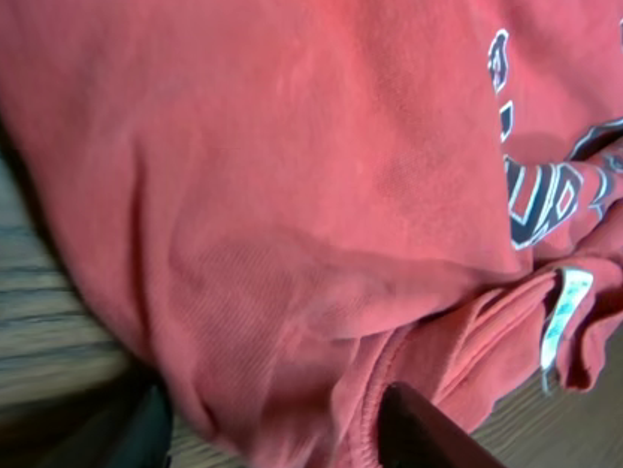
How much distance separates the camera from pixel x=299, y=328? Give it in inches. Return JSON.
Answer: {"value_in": 4.1}
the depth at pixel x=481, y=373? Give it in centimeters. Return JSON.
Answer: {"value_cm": 13.7}
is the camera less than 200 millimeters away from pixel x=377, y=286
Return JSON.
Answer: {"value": true}
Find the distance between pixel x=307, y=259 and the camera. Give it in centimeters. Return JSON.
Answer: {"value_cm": 10.7}
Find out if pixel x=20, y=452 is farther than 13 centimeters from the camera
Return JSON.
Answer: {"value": false}
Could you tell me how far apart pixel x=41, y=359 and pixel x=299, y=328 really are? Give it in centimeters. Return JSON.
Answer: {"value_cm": 5.0}
